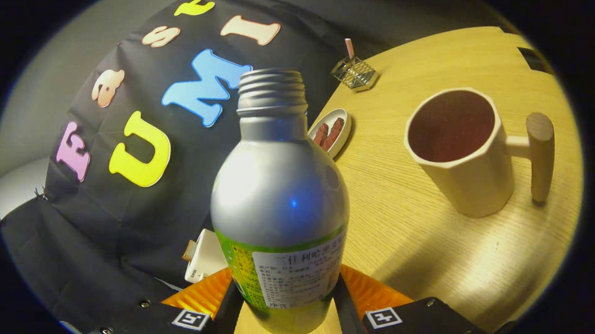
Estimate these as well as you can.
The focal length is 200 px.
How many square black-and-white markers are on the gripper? There are two square black-and-white markers on the gripper.
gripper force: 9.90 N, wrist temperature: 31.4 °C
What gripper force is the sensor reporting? The gripper force is 9.90 N.
If I'm looking through this camera, how far away is the small white dish at (331,132)? approx. 0.523 m
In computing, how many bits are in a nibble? Four bits
Seen from the camera, which is farther off, the silver bottle at (279,197) or the wooden table at (419,234)? the wooden table
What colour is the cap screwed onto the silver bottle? The silver bottle has no cap on it; its threaded neck is bare.
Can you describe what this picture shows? A gripper with orange fingers holds a silver bottle near a pale wooden table with a mug and a small dish on it, beside a black cloth decorated with colourful letters.
